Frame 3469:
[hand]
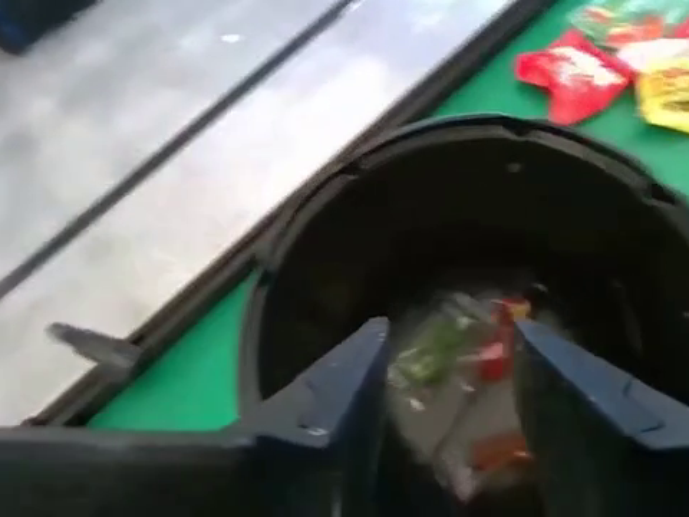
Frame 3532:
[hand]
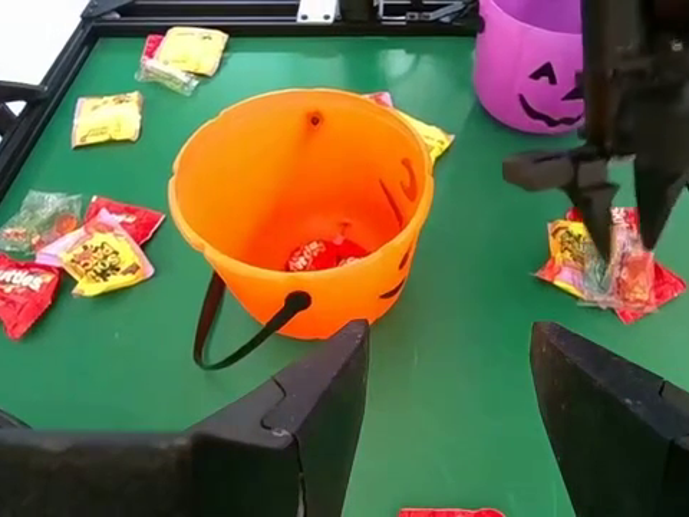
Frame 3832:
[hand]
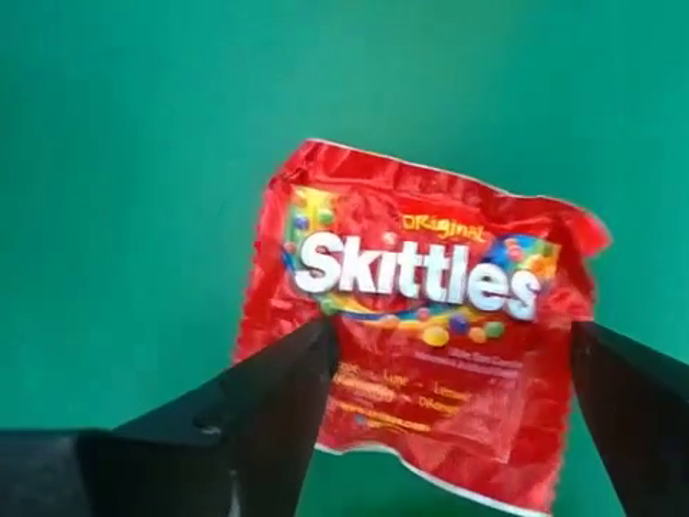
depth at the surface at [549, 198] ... 10.4 cm
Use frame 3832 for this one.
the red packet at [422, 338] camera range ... 10.5 cm
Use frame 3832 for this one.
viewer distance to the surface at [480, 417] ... 10.4 cm
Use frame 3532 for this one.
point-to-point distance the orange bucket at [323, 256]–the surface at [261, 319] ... 7.8 cm
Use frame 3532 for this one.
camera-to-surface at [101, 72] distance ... 62.8 cm
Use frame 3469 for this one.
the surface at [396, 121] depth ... 36.0 cm
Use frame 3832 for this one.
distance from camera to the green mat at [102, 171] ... 11.9 cm
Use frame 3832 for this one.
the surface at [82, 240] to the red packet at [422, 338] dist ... 8.5 cm
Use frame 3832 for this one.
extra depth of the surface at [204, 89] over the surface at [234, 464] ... 5.6 cm
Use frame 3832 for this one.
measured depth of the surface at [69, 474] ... 3.9 cm
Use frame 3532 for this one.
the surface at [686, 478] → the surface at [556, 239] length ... 40.1 cm
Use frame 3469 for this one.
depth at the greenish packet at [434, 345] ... 27.4 cm
